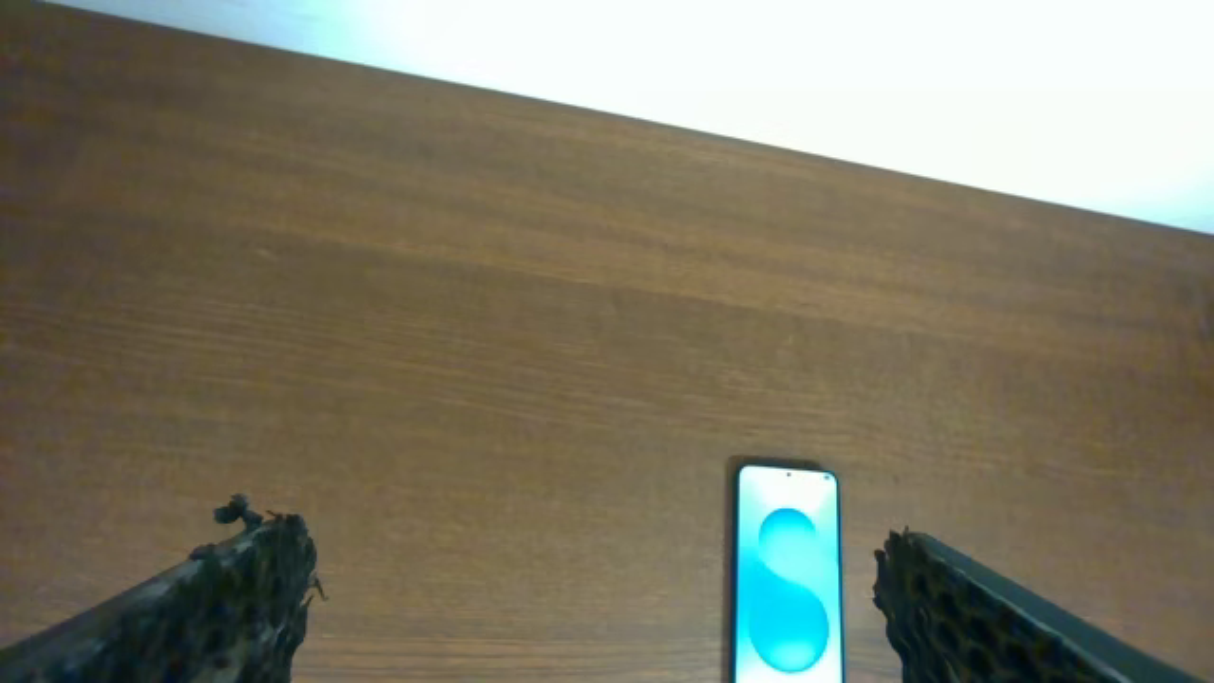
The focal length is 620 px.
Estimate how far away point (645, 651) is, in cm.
39.1
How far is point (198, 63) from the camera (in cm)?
44.8
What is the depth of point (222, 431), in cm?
38.2
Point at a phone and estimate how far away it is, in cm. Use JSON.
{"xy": [786, 632], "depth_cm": 40.4}
